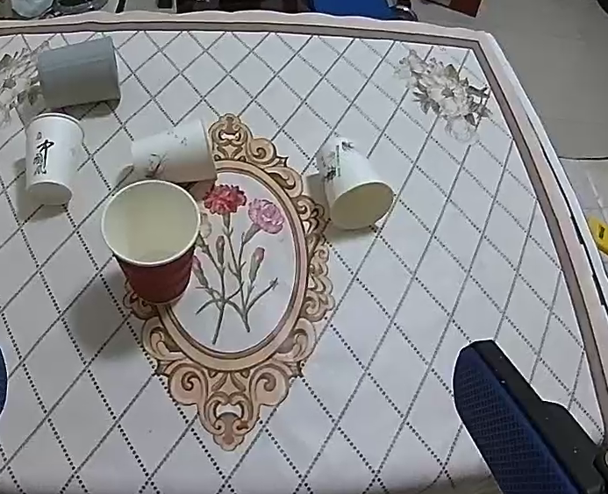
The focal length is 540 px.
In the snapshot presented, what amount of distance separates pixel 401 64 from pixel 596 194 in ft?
2.103

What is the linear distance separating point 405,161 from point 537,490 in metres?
0.630

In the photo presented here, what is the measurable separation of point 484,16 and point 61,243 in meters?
2.290

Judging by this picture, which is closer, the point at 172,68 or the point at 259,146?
the point at 259,146

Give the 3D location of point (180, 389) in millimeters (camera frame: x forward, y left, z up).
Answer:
(496, 114, -137)

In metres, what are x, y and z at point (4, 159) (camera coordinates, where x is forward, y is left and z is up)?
(0.604, 0.377, 0.106)

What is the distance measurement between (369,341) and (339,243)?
0.121m

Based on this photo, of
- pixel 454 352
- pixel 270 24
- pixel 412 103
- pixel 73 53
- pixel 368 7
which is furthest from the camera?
pixel 368 7

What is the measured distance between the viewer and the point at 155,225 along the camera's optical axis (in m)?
0.466

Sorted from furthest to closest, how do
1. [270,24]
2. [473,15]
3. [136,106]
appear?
[473,15] > [270,24] > [136,106]

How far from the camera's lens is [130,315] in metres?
0.527

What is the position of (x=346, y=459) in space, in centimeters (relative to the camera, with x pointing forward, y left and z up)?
(48.2, -4.4, -19.9)

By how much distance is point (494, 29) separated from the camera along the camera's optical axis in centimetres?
220.8

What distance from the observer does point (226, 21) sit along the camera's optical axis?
0.803 meters

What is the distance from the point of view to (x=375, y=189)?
1.894ft

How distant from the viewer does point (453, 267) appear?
612 mm

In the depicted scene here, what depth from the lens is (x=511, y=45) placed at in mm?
2161

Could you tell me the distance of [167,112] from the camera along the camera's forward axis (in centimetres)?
68.0

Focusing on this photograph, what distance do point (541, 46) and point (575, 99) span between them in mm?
354

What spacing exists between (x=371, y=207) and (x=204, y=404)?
0.275 m

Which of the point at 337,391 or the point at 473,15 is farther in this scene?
the point at 473,15

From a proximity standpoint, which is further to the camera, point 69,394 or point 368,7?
point 368,7

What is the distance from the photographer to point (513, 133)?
0.750 meters
